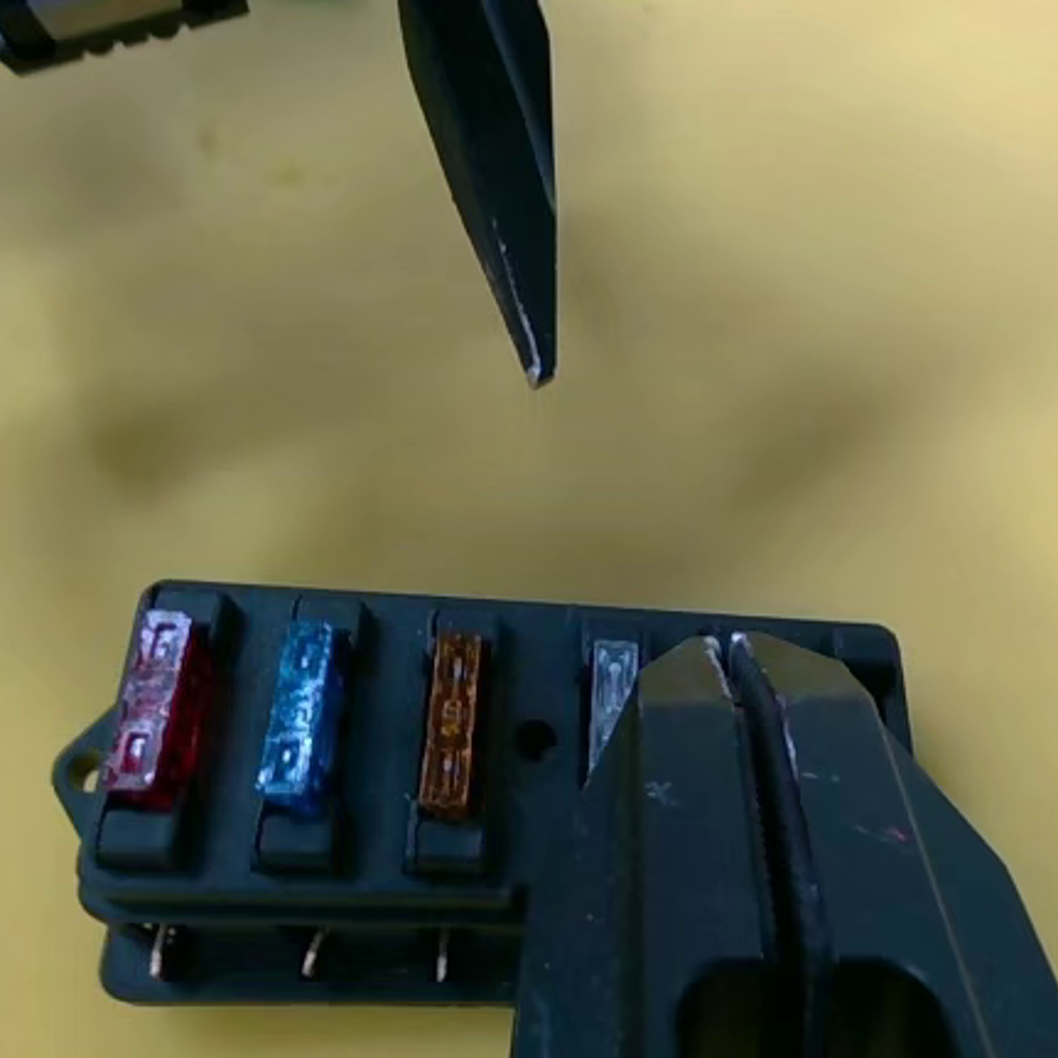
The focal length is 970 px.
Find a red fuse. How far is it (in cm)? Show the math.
Position in the image: (165, 693)
Edge pixels: (140, 808), (185, 615)
Size in the image = √((185 − 140)² + (808 − 615)²) = 198 px
True size ≈ 2.3 cm
Depth = focal length × true size ÷ size in the image = 970 × 2.3 ÷ 198 = 11.3 cm
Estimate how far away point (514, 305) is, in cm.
12.4
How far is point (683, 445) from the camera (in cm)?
16.5
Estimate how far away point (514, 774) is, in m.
0.114
